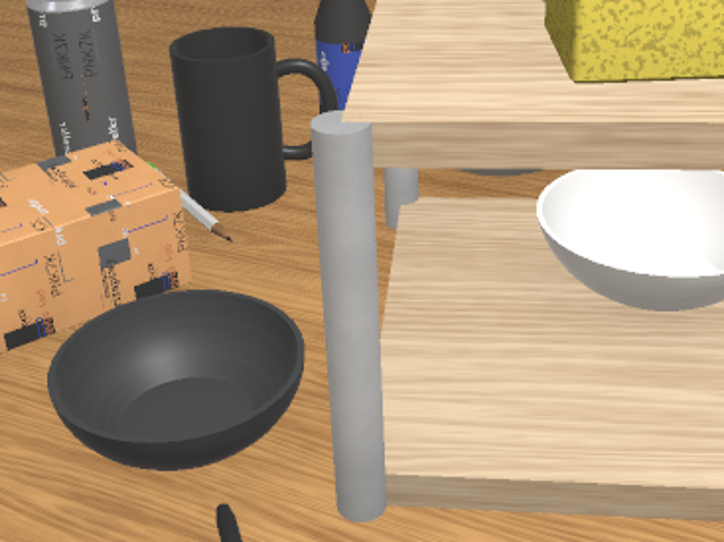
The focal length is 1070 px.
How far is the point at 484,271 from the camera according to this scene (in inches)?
22.49

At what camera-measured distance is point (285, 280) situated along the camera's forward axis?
604 mm

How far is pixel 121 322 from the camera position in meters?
0.517

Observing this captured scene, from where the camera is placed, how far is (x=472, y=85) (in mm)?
383

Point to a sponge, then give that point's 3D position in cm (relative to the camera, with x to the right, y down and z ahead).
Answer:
[705, 0], at (11.7, -9.2, 36.2)

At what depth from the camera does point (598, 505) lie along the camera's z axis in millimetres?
437

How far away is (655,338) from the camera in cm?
51.3

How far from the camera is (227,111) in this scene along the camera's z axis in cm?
64.1

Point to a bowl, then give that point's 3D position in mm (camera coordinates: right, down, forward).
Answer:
[663, 233], at (164, -21, 582)

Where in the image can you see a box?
(52,245)

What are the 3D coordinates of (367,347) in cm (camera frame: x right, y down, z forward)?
(0.2, 2.8, 39.8)

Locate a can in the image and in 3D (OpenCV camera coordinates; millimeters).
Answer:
[81, 66], at (-173, -127, 648)

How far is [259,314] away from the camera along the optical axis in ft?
1.695

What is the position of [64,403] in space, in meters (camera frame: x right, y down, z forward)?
(-0.132, 0.058, 0.472)
